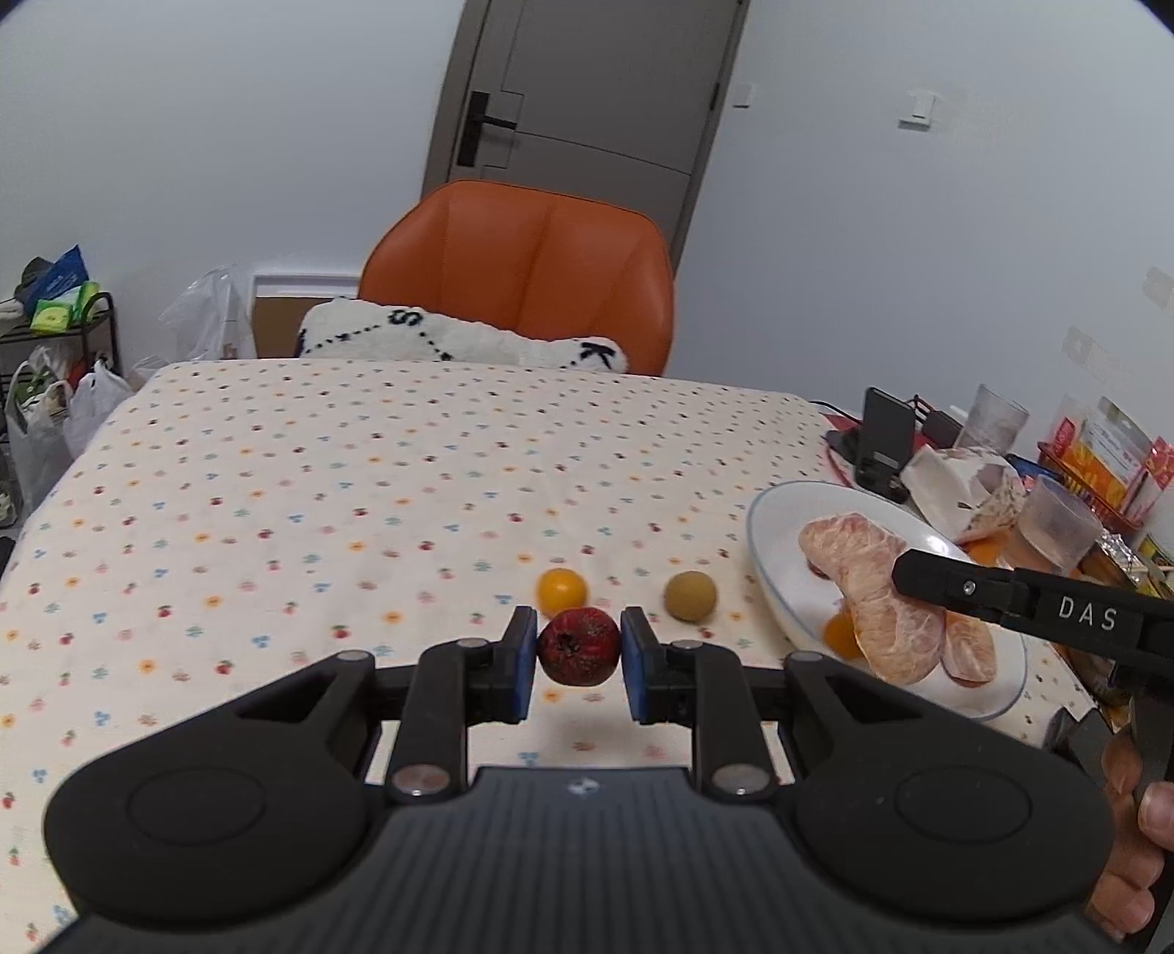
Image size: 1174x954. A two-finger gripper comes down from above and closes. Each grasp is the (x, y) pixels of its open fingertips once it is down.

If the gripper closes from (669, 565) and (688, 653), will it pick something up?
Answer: Yes

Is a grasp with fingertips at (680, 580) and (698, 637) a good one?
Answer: Yes

